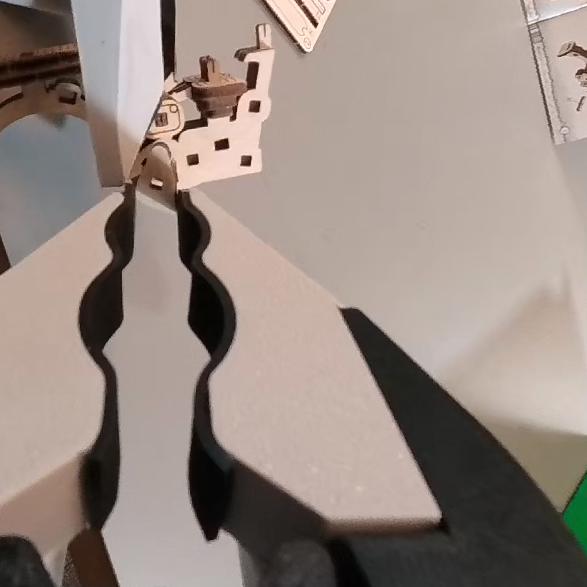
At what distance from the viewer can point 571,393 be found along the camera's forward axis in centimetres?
46.2

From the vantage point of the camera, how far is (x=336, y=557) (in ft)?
0.221

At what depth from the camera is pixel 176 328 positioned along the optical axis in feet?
0.640

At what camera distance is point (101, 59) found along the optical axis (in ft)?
0.354

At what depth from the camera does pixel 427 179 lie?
0.329 m
